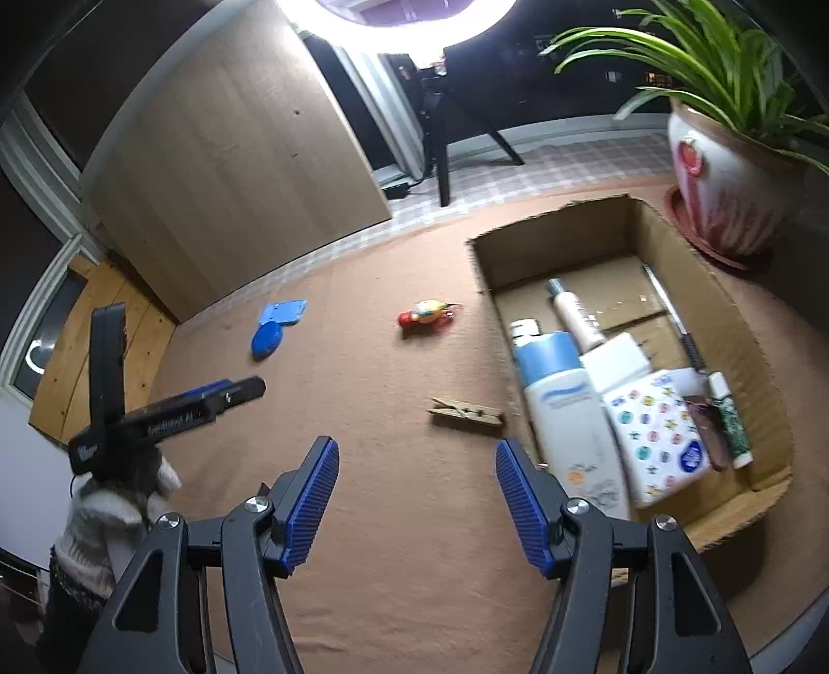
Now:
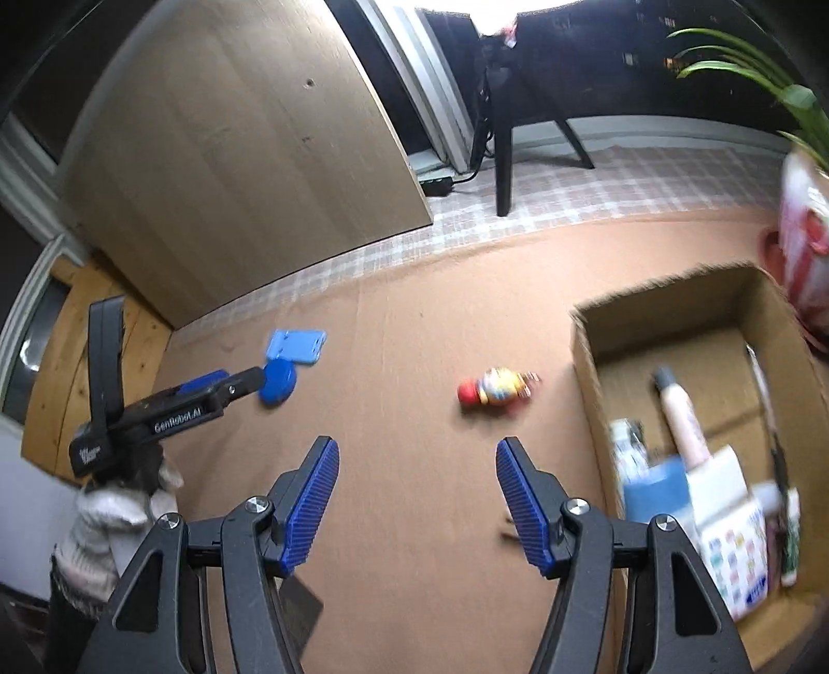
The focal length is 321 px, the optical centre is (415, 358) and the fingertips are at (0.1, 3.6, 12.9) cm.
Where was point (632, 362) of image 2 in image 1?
[533, 285]
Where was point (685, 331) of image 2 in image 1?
[585, 262]
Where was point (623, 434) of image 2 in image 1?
[521, 332]
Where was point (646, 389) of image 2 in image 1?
[544, 302]
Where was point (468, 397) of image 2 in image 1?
[404, 321]
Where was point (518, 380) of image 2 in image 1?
[441, 304]
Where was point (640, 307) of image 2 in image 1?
[526, 239]
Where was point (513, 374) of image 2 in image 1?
[437, 301]
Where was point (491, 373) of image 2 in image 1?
[420, 302]
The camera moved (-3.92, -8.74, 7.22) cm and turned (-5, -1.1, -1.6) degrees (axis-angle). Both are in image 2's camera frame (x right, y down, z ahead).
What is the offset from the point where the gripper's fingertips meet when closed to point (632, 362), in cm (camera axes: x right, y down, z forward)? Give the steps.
In image 1: (533, 285)
Lens distortion: too large to triangulate
Depth by eye ≈ 19.0 cm
Right of the camera ≈ 15.5 cm
Down from the camera ≈ 0.3 cm
Offset = (right, down, depth) - fingertips = (15.5, 0.3, 19.0) - (0.1, 3.6, 12.9) = (15.4, -3.3, 6.1) cm
Would closing now pinch that exact spot? no
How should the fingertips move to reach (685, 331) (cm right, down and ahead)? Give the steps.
In image 1: (585, 262)
Lens distortion: too large to triangulate
Depth by eye ≈ 17.9 cm
Right of the camera ≈ 20.7 cm
Down from the camera ≈ -2.1 cm
Offset = (right, down, depth) - fingertips = (20.7, -2.1, 17.9) - (0.1, 3.6, 12.9) = (20.6, -5.7, 5.0) cm
Would closing now pinch that exact spot? no
